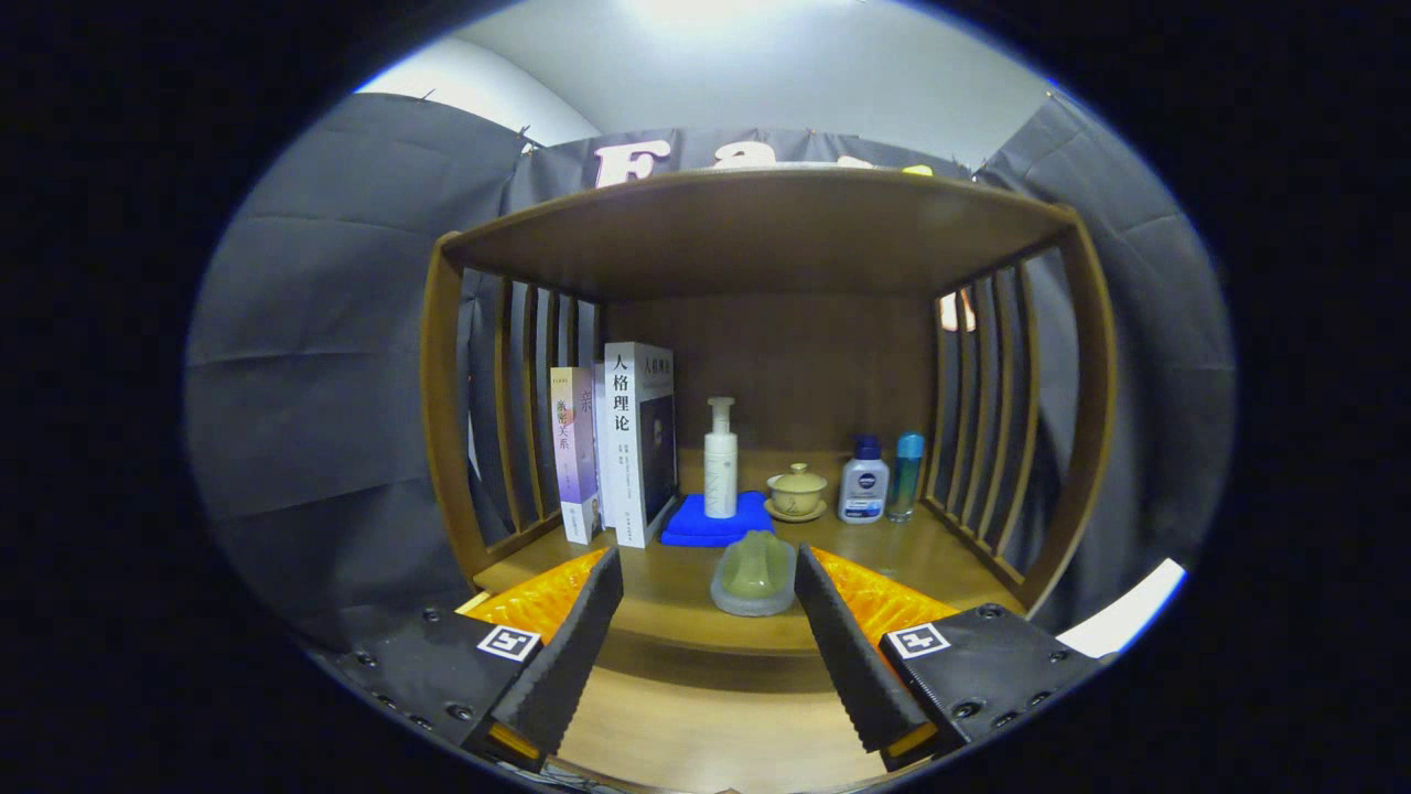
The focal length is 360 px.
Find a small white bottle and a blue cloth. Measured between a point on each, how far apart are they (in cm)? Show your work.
Small white bottle: at (863, 482), depth: about 42.9 cm
Blue cloth: at (706, 524), depth: about 41.2 cm
Offset in the image plane: about 20.8 cm
Depth offset = 42.9 - 41.2 = 1.7 cm
Distance = sqrt(offset in the image plane^2 + depth offset^2) = sqrt(20.8^2 + 1.7^2) = 20.9 cm
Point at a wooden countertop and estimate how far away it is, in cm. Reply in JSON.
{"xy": [661, 619], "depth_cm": 25.9}
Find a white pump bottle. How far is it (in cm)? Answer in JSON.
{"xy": [722, 458], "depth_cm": 44.9}
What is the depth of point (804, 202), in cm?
21.6
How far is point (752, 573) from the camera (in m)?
0.276
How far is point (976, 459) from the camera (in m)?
0.339
